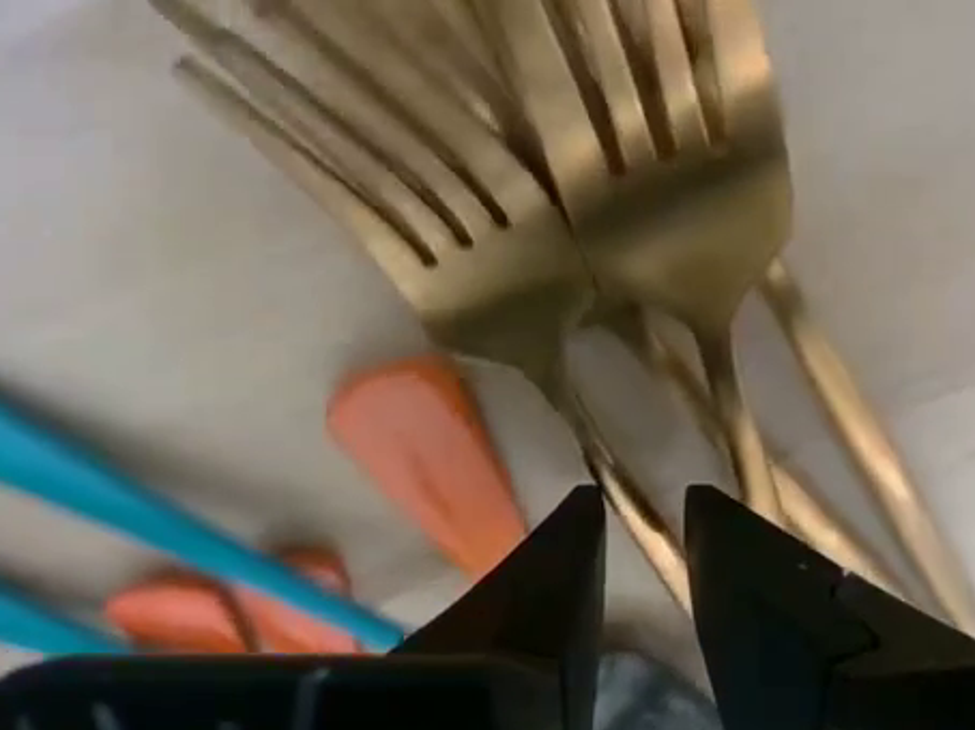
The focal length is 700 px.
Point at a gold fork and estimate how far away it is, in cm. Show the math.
Location: (486, 269)
Endpoints: (416, 309), (543, 190)
Span in pixels = sqrt((543 - 416)**2 + (309 - 190)**2) = 174 px
Actual span ~ 2.4 cm
Depth = focal length * actual span / span in pixels = 700 * 2.4 / 174 = 9.7 cm
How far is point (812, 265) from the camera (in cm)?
10.4
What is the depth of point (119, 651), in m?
0.119
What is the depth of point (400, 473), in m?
0.107
